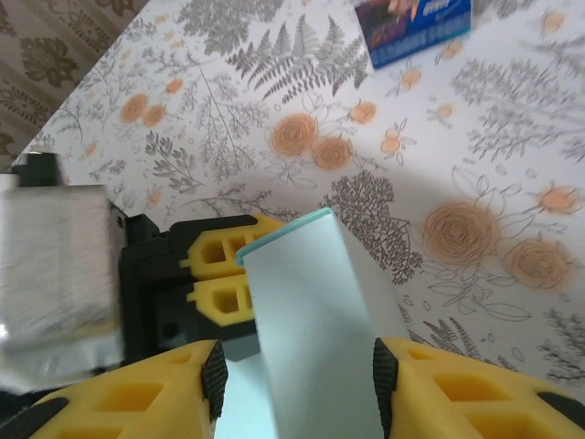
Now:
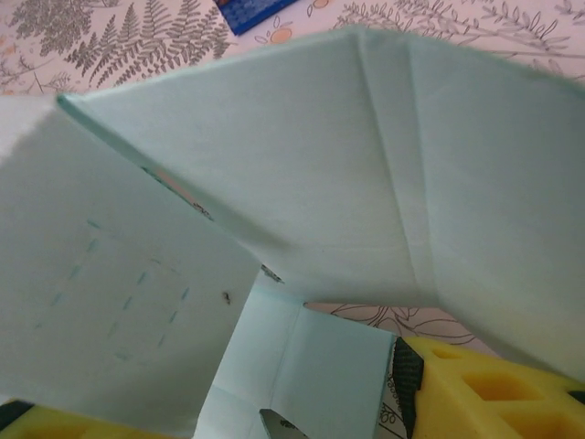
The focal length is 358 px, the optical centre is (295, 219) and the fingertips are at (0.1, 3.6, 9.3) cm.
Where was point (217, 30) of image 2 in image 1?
[357, 60]
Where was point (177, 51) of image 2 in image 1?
[323, 72]
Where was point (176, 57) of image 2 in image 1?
[322, 77]
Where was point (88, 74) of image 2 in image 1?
[246, 77]
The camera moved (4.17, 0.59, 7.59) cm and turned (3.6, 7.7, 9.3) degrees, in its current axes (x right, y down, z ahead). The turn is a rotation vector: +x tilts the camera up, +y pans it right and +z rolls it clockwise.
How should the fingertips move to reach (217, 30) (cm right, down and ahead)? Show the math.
Same point in image 1: (357, 60)
Lens distortion: small
Without the rotation = (357, 60) rotated by (-3.6, -7.7, -9.3) degrees = (284, 84)
Disparity in x = 284 - 217 = 67 px
Pixels from centre = 284 - 295 = -11 px
Depth = (focal length * move right - pixels from centre * move ahead) / disparity = (358 * 4.17 - (-11) * 7.59) / 67 = (1492.86 - (-83.49)) / 67 = 1576.35 / 67 = 23.5 cm
Right of the camera = (x - centre x) * depth / focal length = (217 - 295) * 23.5 / 358 = -5.1 cm
Down from the camera = (y - centre y) * depth / focal length = (30 - 219) * 23.5 / 358 = -12.4 cm
From the fingertips = (right, down, depth) - fingertips = (-5.1, -12.4, 23.5) - (0.1, 3.6, 9.3) = (-5.2, -16.0, 14.2) cm
Between the fingers? no
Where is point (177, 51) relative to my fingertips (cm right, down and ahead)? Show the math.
Same point in image 1: (323, 72)
Lens distortion: small
Without the rotation = (323, 72) rotated by (-3.6, -7.7, -9.3) degrees = (253, 99)
Disparity in x = 253 - 177 = 76 px
Pixels from centre = 253 - 295 = -42 px
Depth = (focal length * move right - pixels from centre * move ahead) / disparity = (358 * 4.17 - (-42) * 7.59) / 76 = (1492.86 - (-318.78)) / 76 = 1811.64 / 76 = 23.8 cm
Right of the camera = (x - centre x) * depth / focal length = (177 - 295) * 23.8 / 358 = -7.8 cm
Down from the camera = (y - centre y) * depth / focal length = (51 - 219) * 23.8 / 358 = -11.2 cm
From the fingertips = (right, down, depth) - fingertips = (-7.8, -11.2, 23.8) - (0.1, 3.6, 9.3) = (-7.9, -14.8, 14.5) cm
Between the fingers? no
